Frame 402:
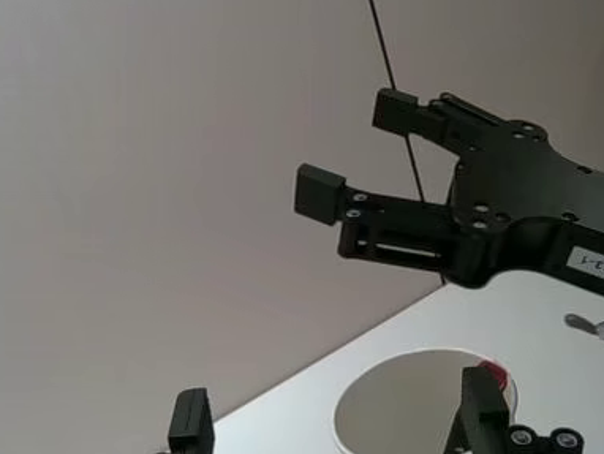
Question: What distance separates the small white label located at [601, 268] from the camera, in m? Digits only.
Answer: 0.217

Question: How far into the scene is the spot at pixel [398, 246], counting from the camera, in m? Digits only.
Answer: 0.224

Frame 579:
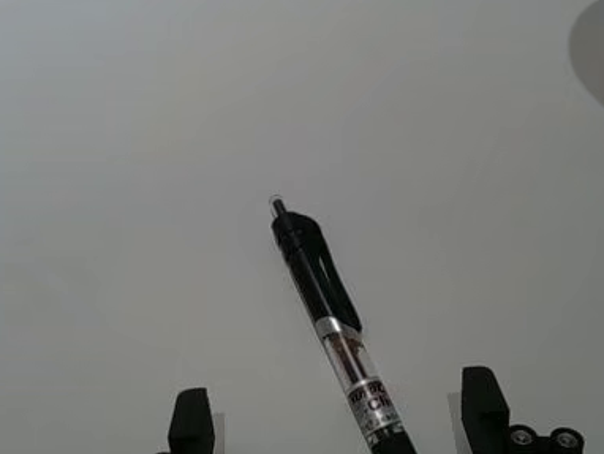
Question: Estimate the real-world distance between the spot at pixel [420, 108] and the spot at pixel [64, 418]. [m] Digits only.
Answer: 0.172

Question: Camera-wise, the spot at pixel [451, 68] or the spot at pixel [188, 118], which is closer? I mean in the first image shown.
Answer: spot at pixel [188, 118]

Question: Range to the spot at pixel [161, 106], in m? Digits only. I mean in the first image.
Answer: 0.452

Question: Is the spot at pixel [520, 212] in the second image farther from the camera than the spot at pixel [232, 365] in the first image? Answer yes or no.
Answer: No.

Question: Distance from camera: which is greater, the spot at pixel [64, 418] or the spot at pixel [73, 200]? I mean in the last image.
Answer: spot at pixel [73, 200]

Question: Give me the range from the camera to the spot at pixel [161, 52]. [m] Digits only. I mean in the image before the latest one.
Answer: 0.446

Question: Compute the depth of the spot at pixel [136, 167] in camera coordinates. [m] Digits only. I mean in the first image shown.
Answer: 0.449

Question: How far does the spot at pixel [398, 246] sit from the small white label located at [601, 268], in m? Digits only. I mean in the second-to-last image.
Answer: 0.071

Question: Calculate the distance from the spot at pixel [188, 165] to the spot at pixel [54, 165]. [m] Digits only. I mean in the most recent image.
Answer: 0.055

